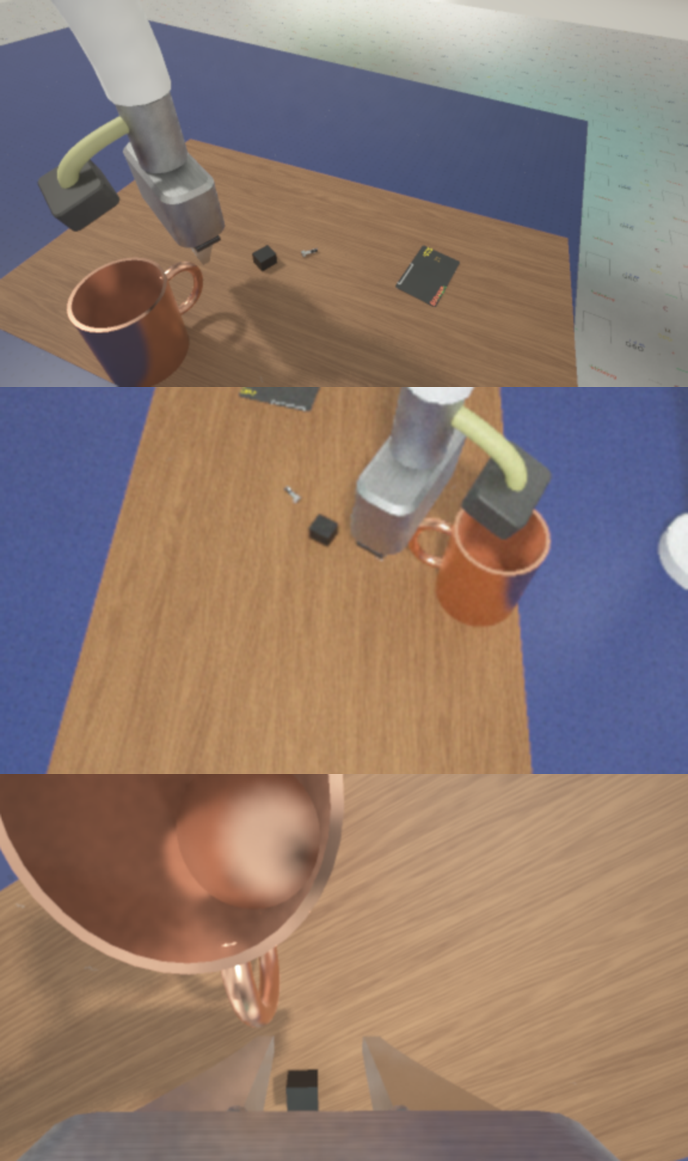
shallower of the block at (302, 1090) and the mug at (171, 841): the mug
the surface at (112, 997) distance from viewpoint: 178 millimeters
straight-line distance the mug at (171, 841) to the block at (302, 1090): 159 millimeters
